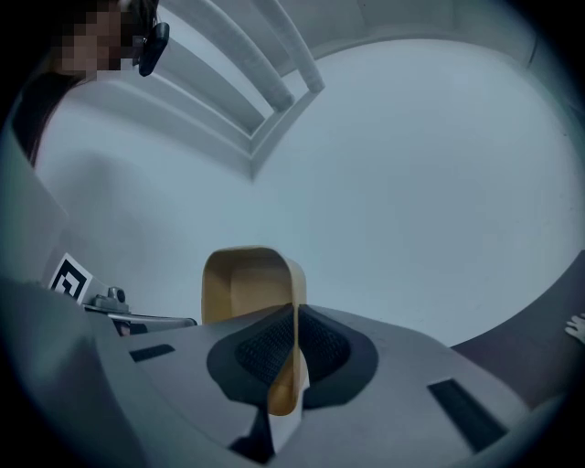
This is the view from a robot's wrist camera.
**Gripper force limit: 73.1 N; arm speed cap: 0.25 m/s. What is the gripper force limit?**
The gripper force limit is 73.1 N.

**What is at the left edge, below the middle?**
A black-and-white square marker

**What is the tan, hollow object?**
An open container

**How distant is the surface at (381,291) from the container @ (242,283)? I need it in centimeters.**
Roughly 42.2 centimetres

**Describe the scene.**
A wrist or gripper camera looks down on a pale, smooth surface through a fisheye lens. The gripper's dark-padded jaws are at a tan, open container near the bottom. A white rack-like structure with bars is at the top, and part of a person with a blurred-out area is at the upper left.

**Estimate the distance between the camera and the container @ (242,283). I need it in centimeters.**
Roughly 14.6 centimetres

